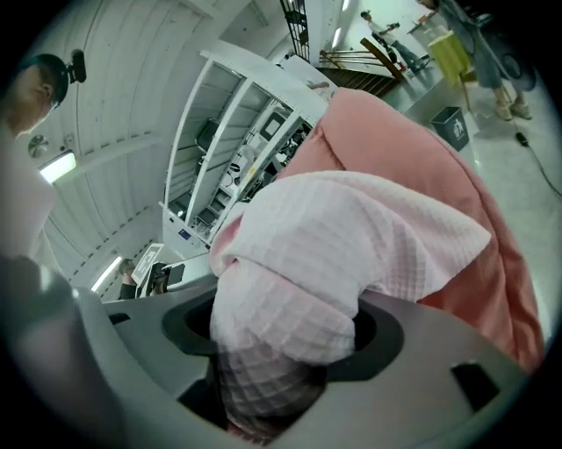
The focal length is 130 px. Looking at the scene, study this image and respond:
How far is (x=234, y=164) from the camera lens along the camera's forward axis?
5.496 feet

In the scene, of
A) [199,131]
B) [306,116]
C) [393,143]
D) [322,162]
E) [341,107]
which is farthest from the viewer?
[199,131]

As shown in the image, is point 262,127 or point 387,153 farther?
point 262,127

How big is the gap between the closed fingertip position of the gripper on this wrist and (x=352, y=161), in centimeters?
27.2

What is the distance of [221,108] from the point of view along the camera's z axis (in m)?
1.161

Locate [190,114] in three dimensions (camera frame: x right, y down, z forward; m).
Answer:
(-0.804, -0.968, 0.860)

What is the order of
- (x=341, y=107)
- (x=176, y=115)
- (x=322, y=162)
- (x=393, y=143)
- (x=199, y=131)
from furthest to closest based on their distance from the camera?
1. (x=176, y=115)
2. (x=199, y=131)
3. (x=322, y=162)
4. (x=341, y=107)
5. (x=393, y=143)

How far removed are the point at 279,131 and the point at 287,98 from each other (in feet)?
0.757

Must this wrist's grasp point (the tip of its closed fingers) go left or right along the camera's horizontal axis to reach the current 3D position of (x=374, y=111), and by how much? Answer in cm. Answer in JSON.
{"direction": "right", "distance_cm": 15.8}

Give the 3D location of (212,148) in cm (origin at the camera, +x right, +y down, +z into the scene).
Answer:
(-58.5, -62.8, 98.0)

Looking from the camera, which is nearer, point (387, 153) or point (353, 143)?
point (387, 153)

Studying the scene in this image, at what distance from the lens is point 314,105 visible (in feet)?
2.965

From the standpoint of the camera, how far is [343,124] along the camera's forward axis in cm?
21.9

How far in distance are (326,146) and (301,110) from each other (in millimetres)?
695

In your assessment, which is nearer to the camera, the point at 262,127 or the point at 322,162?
the point at 322,162

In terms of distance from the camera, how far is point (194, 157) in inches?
57.21

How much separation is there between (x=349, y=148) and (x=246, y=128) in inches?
56.67

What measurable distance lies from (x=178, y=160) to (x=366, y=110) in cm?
173.0

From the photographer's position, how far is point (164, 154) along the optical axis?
1699mm

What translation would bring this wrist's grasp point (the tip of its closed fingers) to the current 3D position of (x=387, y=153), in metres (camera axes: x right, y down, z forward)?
(0.174, -0.160, 0.053)

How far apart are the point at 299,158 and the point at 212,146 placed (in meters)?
1.019

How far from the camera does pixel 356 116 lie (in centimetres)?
18.5

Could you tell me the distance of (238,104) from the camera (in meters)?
0.765

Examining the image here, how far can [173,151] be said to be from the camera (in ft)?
3.398

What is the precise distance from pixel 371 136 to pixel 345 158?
0.080m

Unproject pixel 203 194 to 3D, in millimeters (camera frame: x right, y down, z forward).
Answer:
(-983, -352, 1538)
